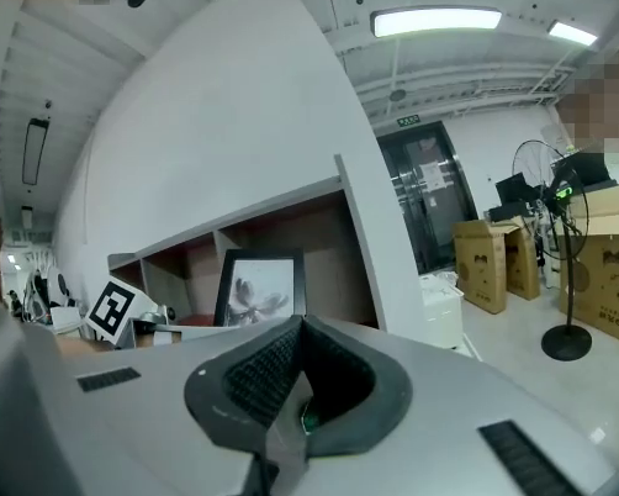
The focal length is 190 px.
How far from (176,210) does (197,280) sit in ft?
0.798

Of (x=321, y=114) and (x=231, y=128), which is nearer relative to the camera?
(x=321, y=114)

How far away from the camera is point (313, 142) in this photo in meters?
0.399

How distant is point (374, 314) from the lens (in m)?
0.391

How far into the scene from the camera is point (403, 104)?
2.155m

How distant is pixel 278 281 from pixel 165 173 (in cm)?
64.9

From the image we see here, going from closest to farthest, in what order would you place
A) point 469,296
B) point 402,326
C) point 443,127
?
point 402,326, point 469,296, point 443,127

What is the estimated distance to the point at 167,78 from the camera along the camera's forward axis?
0.558m

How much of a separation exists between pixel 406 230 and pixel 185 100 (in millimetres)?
891

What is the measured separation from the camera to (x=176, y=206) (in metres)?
0.525

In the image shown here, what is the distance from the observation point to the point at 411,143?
2.634 m

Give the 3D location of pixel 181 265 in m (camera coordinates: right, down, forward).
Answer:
(-0.409, 0.067, 0.531)

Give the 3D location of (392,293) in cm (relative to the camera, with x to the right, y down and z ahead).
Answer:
(17.3, 9.6, 37.3)

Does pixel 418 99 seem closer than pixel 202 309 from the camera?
No

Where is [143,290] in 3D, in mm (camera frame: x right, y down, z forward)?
(-670, 194, 606)

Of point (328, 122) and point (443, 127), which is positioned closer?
point (328, 122)

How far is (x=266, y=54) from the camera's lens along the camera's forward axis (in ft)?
1.357

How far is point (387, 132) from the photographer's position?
2576 millimetres

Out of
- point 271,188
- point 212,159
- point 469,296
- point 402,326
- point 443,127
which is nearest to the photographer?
point 402,326

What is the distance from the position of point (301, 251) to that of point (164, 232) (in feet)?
1.886

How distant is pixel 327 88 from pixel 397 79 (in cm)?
201.3

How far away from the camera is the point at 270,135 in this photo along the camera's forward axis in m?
0.425

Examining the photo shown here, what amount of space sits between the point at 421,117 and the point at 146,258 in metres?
3.303
